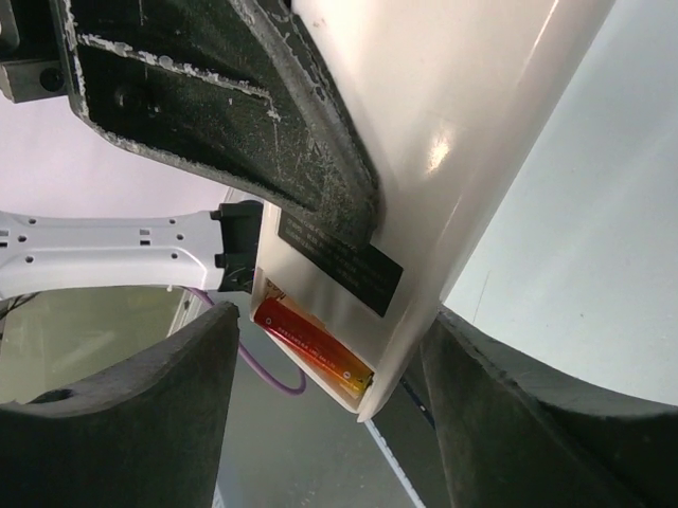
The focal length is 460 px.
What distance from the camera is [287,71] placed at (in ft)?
0.276

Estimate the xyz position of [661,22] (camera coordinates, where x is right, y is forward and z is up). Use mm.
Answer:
(208, 295, 149)

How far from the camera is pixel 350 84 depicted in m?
0.085

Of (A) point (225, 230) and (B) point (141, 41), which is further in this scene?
(A) point (225, 230)

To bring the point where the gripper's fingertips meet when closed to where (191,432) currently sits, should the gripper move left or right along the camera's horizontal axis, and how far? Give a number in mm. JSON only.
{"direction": "left", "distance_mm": 28}

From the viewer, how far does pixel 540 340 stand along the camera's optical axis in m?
0.336

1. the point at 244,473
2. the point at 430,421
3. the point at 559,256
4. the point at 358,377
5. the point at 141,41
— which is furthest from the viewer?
the point at 244,473

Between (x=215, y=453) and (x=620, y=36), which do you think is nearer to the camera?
(x=215, y=453)

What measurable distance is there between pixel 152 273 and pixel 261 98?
33.8 centimetres

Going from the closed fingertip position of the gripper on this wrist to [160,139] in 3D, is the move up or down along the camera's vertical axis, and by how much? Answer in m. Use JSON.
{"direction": "up", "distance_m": 0.046}

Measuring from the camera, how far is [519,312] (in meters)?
0.351

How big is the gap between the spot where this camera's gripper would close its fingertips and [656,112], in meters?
0.273

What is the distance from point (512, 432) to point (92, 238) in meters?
0.384

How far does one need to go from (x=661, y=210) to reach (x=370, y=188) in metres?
0.277

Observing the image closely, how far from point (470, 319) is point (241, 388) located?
0.415 metres

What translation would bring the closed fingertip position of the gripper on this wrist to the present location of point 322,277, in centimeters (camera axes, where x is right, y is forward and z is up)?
(-0.1, -3.4, 1.2)

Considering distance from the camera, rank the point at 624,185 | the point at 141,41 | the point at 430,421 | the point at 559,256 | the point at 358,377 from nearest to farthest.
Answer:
the point at 141,41
the point at 358,377
the point at 624,185
the point at 559,256
the point at 430,421

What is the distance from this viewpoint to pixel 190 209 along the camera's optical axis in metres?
0.782

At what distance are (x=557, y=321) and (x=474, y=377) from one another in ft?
0.875

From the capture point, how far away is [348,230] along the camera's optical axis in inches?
3.70

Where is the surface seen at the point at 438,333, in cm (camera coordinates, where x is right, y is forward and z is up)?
(2.7, 12.4, -2.2)

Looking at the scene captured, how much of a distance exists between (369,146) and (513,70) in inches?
1.14

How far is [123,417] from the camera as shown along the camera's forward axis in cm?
6.6

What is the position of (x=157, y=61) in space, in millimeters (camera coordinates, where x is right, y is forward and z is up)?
(-39, 97, 42)

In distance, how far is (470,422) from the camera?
97 mm

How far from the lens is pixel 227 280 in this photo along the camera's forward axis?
0.420m

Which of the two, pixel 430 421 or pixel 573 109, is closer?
pixel 573 109
